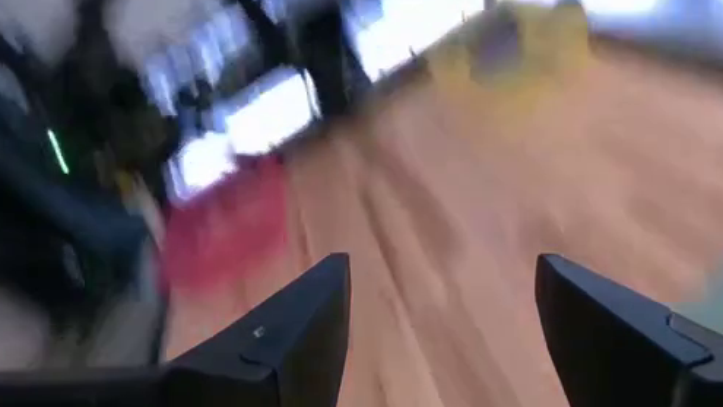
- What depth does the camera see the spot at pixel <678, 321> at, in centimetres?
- Approximately 7.0 centimetres.
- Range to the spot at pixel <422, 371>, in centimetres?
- About 42.4 centimetres from the camera.
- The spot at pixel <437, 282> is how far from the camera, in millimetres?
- It's roughly 491 millimetres from the lens.
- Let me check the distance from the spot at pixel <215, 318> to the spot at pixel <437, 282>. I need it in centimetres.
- It comes to 33.2 centimetres.
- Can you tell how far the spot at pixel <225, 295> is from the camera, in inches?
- 27.3 inches from the camera.
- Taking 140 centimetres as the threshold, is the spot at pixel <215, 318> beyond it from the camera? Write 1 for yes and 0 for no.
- 0
